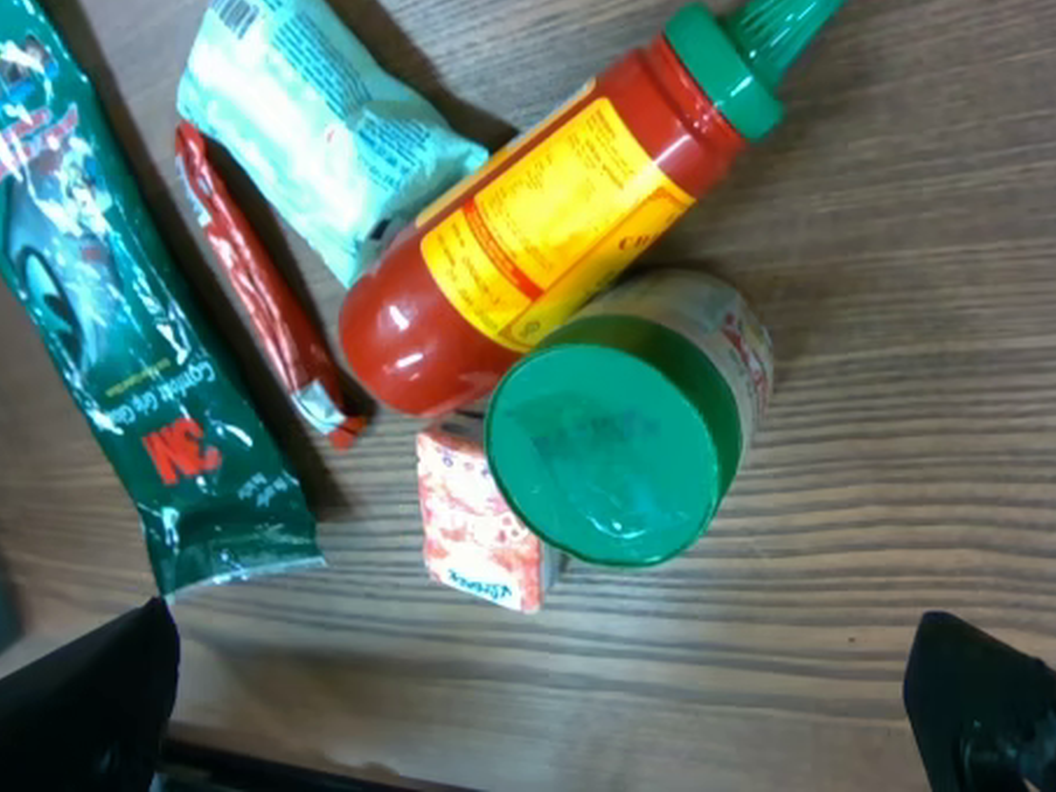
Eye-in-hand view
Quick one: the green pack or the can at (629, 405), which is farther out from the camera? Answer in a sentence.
In this photo, of the can at (629, 405) and the green pack, the more distant one is the green pack.
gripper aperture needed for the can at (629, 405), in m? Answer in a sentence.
To fit around the can at (629, 405), the fingers should spread 0.060 m.
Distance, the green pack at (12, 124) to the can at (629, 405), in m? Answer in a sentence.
The 3D distance between the green pack at (12, 124) and the can at (629, 405) comes to 0.336 m.
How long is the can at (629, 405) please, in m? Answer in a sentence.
The estimate for the length of the can at (629, 405) is 0.093 m.
